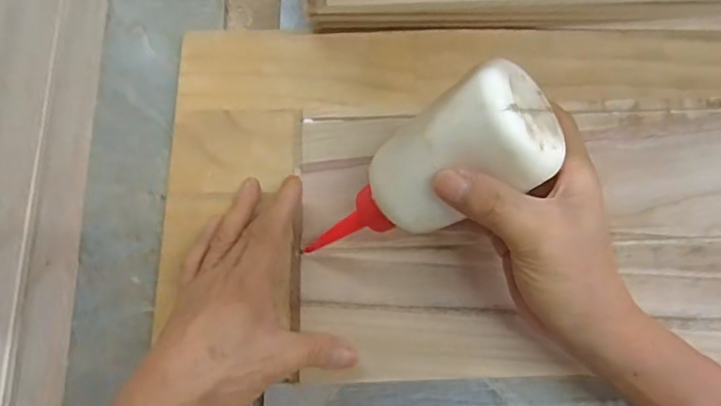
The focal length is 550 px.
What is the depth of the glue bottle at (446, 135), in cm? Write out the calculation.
Opposite edges: (303, 253), (534, 80)
Actual size ≈ 15.5 cm
Size in the image = √((534 − 303)² + (253 − 80)²) = 289 px
Distance from the camera = focal length × actual size ÷ size in the image = 550 × 15.5 ÷ 289 = 29.5 cm
